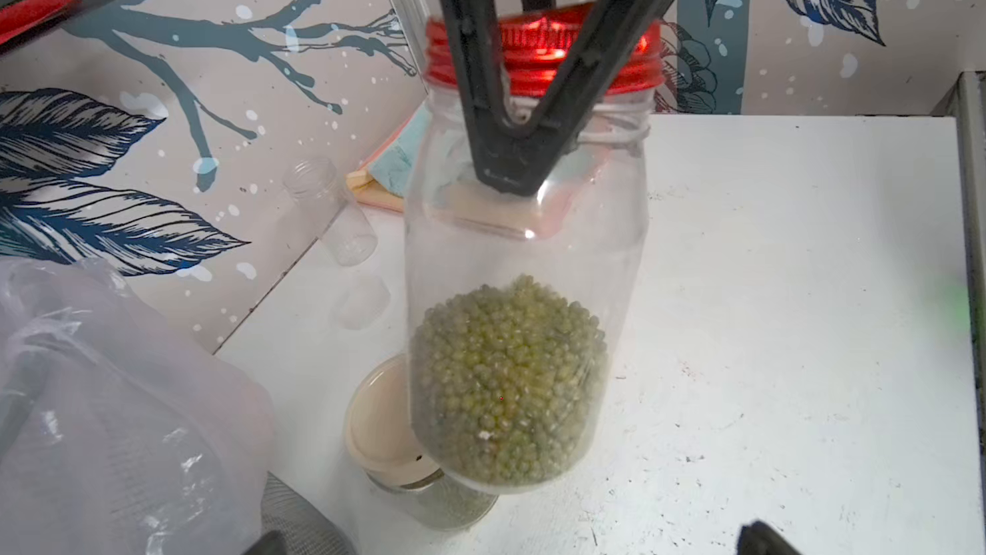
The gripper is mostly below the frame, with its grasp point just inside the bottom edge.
> Estimate how far from the lens the beige-lidded jar located at [394, 427] is.
28.2 centimetres
> gripper to the beige-lidded jar located at [394, 427]: go left or go right?
left
